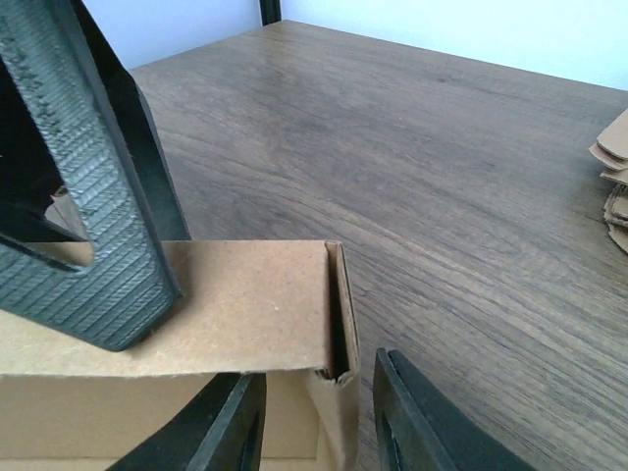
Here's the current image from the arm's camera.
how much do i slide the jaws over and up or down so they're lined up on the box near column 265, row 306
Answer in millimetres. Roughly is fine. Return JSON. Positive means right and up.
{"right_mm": -10, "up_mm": 29}

